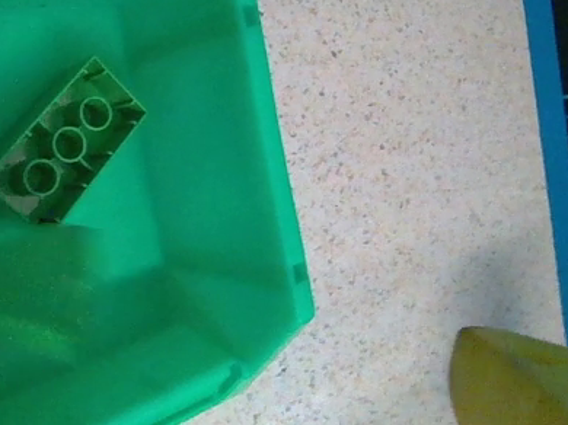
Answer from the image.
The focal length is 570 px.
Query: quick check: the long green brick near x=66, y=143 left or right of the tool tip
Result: left
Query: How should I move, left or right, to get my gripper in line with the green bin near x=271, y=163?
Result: right
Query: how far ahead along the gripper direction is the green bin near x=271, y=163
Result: 10.1 centimeters
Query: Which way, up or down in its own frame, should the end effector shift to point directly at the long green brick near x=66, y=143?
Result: down
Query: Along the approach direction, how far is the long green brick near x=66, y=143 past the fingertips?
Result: 12.1 centimeters
